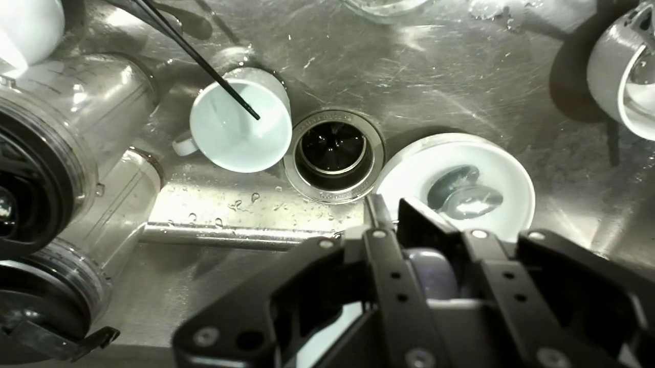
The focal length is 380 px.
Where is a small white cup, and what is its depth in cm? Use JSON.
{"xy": [244, 143], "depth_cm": 33.9}
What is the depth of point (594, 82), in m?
0.33
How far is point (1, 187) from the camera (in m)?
0.19
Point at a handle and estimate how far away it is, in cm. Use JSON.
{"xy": [185, 147], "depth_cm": 34.2}
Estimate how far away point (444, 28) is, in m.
0.35
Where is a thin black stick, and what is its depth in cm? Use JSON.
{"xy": [157, 18], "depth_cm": 27.6}
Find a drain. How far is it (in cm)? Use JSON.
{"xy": [335, 155], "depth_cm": 45.0}
